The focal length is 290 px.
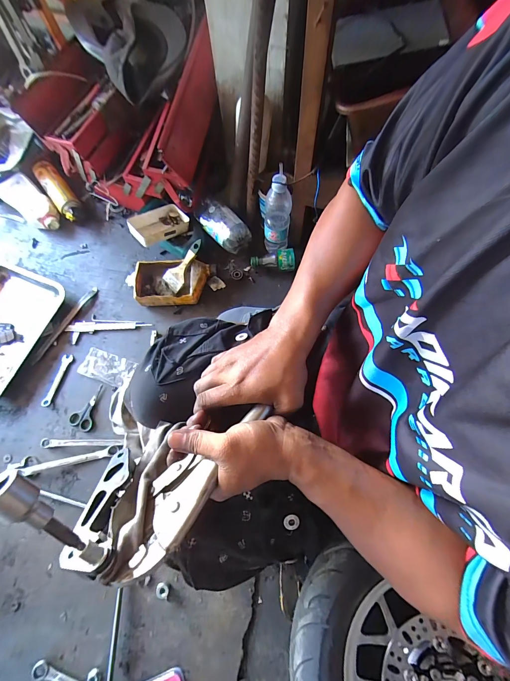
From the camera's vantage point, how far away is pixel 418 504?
0.275 metres

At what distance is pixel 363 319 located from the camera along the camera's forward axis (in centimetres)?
30.5

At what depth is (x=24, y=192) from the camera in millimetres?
888

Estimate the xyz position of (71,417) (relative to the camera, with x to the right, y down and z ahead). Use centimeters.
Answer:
(-45.0, 18.8, 72.5)

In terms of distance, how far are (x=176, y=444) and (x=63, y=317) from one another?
2.358ft

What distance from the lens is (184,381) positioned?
1.290 feet

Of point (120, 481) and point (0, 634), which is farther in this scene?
point (0, 634)

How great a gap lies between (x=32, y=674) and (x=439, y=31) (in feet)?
4.644

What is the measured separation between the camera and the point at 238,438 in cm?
26.3

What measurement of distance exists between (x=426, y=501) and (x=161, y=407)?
31.0 cm

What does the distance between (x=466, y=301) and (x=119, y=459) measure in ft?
1.135

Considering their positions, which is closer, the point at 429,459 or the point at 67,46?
the point at 429,459

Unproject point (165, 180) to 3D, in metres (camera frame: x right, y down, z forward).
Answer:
(-0.219, -0.390, 0.720)

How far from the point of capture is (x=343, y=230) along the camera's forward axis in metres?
0.331

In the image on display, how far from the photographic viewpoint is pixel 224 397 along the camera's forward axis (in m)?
0.313

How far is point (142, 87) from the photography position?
769 millimetres

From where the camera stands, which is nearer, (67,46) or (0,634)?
(0,634)

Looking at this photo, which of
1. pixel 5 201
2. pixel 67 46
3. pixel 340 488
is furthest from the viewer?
pixel 5 201

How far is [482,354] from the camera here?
7.44 inches

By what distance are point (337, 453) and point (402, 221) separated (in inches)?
8.63

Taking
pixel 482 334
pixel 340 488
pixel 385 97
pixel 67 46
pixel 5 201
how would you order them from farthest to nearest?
pixel 5 201
pixel 67 46
pixel 385 97
pixel 340 488
pixel 482 334

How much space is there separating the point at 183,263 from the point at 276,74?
0.511m

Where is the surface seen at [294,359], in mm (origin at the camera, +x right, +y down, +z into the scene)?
(41, 20, 313)
